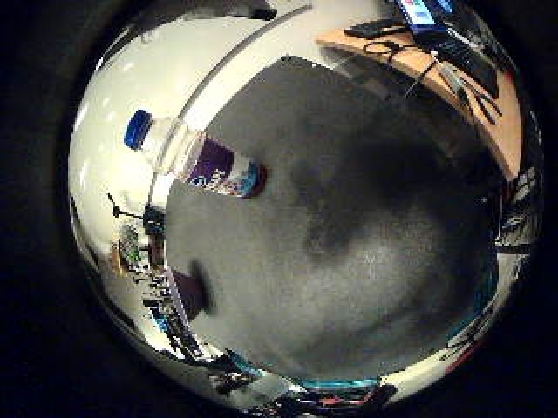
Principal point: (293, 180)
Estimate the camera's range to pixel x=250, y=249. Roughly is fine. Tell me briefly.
18 centimeters from the camera.
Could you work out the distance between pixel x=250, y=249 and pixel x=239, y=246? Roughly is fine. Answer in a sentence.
It's about 3 centimeters.
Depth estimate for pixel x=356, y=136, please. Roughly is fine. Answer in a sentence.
I'd say 16 centimeters.
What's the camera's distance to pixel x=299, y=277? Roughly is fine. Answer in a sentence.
It's roughly 14 centimeters from the lens.
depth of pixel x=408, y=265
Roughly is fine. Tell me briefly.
9 centimeters from the camera.
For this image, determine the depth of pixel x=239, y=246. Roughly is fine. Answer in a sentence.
I'd say 19 centimeters.
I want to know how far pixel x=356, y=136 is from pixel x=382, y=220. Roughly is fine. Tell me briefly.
Best guess: 11 centimeters.
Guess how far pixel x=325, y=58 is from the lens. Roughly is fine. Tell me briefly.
About 50 centimeters from the camera.
